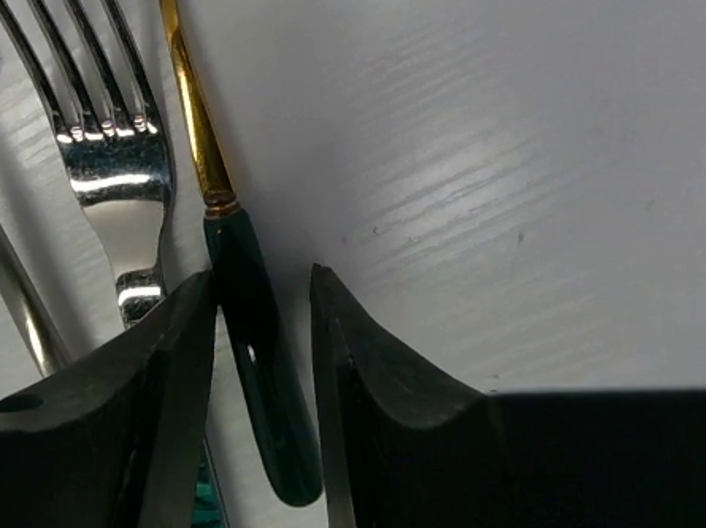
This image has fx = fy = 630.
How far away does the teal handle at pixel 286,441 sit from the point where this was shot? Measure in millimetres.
About 156 mm
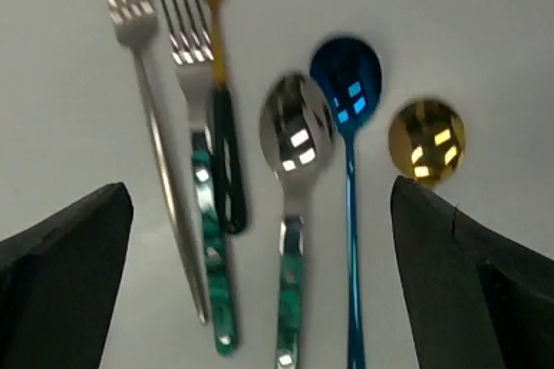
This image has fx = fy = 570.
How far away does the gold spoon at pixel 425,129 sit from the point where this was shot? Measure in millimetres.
About 329 mm
